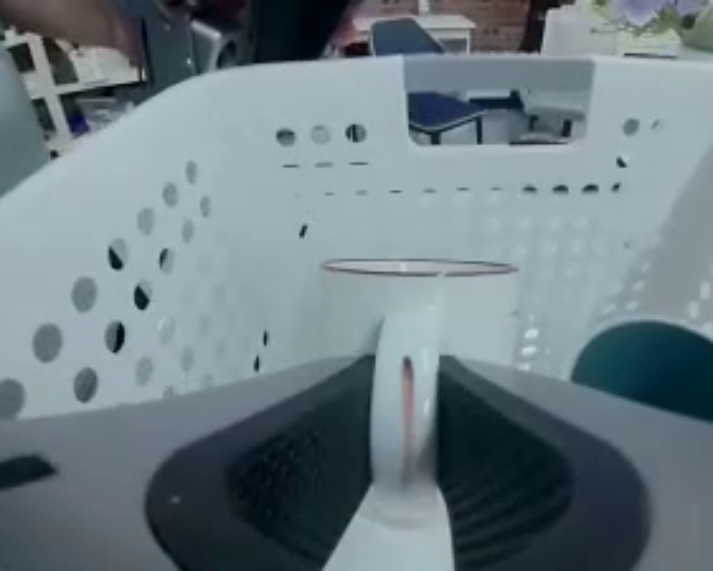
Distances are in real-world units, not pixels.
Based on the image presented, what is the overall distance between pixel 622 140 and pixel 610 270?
0.075m

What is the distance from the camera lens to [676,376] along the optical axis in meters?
0.136

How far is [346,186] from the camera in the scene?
16.9 centimetres

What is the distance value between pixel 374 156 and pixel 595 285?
13.9cm

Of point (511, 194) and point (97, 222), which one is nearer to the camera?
point (97, 222)

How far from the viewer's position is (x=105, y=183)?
0.328 feet

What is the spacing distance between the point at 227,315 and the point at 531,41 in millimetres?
2923

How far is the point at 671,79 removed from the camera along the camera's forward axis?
0.368ft

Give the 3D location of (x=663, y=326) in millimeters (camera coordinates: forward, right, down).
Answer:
(132, 123, 24)

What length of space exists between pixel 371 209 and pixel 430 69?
69 millimetres

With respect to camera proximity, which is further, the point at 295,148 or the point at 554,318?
the point at 554,318

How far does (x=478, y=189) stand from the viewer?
162 mm

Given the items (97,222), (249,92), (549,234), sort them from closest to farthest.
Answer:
(97,222), (249,92), (549,234)

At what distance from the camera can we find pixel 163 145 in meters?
0.122

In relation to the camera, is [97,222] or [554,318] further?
[554,318]

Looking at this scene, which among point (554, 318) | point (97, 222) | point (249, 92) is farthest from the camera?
point (554, 318)

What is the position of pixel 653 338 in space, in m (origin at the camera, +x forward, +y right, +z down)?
(0.136, 0.121, 0.029)

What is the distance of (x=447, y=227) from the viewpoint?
0.581 ft

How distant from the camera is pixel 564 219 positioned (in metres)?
0.166

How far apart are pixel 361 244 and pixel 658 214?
152 millimetres

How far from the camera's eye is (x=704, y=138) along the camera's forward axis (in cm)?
12.5

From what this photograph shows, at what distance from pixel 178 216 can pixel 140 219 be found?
0.020m

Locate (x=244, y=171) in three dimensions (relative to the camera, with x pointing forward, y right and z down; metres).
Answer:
(0.166, -0.051, -0.049)
